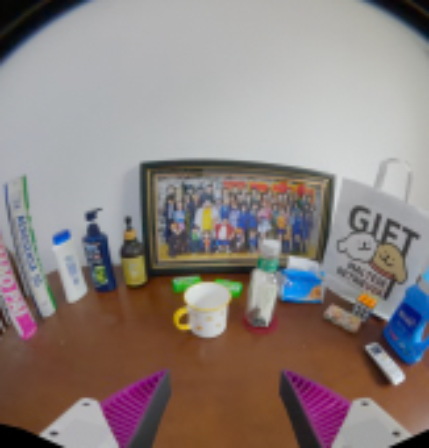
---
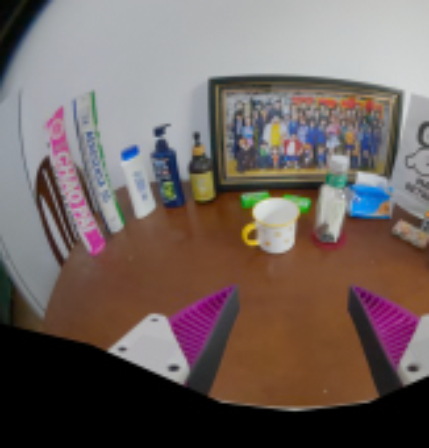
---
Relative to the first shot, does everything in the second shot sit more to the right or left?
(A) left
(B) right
B
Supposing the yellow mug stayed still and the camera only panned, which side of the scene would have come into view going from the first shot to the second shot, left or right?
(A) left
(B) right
A
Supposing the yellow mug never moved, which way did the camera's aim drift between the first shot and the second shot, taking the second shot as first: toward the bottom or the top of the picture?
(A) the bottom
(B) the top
B
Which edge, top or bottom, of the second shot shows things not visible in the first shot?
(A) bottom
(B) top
A
